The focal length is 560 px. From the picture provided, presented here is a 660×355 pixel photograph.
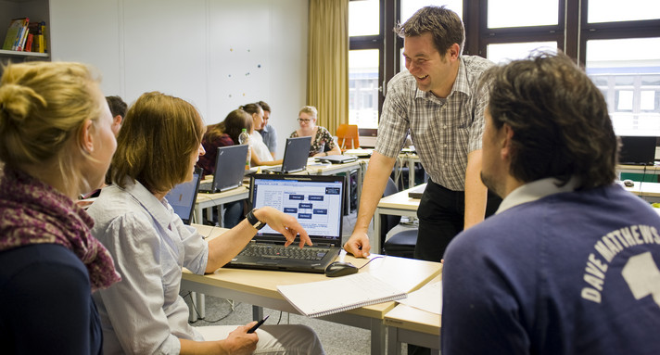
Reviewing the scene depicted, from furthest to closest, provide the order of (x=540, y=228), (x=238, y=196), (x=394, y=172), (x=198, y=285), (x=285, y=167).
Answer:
(x=394, y=172) → (x=285, y=167) → (x=238, y=196) → (x=198, y=285) → (x=540, y=228)

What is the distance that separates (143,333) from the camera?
1.36m

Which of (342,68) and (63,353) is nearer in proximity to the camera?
(63,353)

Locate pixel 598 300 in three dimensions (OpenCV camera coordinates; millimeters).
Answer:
(363, 167, 758)

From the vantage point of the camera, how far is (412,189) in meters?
3.80

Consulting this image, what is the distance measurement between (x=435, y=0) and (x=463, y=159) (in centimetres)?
677

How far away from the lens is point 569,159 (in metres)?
0.83

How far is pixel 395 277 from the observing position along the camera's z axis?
5.97ft

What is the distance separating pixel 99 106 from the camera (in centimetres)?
102

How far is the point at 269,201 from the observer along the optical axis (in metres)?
2.22

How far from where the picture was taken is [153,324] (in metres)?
1.37

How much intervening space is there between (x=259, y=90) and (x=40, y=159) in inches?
281

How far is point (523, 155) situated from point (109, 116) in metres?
0.78

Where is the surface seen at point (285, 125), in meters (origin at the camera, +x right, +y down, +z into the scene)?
(-0.68, -0.80, 8.66)

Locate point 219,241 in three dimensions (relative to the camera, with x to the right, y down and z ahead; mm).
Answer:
(-372, 215, 1887)

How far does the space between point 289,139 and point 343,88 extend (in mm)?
4227

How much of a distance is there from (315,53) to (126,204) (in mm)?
7819

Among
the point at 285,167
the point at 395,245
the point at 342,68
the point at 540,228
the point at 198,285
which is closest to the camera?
the point at 540,228

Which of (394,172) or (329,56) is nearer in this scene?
(394,172)

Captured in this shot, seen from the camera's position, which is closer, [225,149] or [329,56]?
[225,149]

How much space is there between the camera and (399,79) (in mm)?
2285

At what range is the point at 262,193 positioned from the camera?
2225 millimetres

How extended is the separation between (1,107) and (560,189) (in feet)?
2.93
